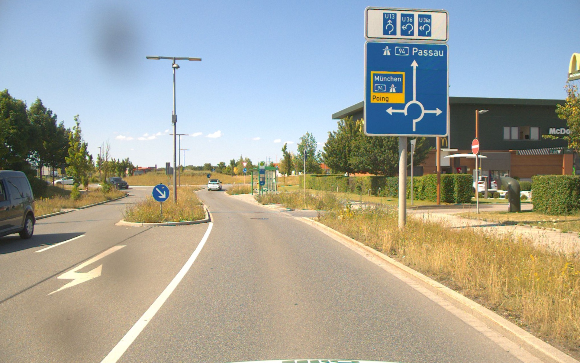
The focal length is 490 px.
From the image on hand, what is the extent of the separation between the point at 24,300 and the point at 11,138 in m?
40.2

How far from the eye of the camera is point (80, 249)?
36.4 feet

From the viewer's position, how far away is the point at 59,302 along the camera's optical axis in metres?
6.25

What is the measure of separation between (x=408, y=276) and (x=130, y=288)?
4383 mm

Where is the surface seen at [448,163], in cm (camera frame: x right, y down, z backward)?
(1680, -159, -5316)

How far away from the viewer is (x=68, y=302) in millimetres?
6264

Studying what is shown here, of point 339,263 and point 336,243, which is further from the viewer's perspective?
point 336,243

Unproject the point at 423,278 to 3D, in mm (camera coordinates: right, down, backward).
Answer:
(1983, 1464, -7533)

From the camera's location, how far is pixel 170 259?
9484 mm

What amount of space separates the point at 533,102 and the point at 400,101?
45709 mm

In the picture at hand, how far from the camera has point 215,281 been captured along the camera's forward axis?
7582mm

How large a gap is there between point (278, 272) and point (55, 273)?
367 cm

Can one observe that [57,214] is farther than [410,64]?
Yes

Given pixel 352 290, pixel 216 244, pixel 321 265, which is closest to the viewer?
pixel 352 290

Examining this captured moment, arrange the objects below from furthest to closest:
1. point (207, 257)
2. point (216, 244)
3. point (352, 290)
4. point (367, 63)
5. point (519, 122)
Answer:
point (519, 122) > point (367, 63) > point (216, 244) > point (207, 257) > point (352, 290)

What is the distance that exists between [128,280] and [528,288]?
5.54 metres

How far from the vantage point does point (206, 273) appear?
26.7 ft

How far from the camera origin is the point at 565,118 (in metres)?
17.9

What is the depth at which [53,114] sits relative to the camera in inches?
2088

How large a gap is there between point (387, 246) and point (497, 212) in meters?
11.7

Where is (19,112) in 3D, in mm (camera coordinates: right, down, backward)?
(-22478, -5106, -39842)

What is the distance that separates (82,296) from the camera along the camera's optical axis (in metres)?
6.45
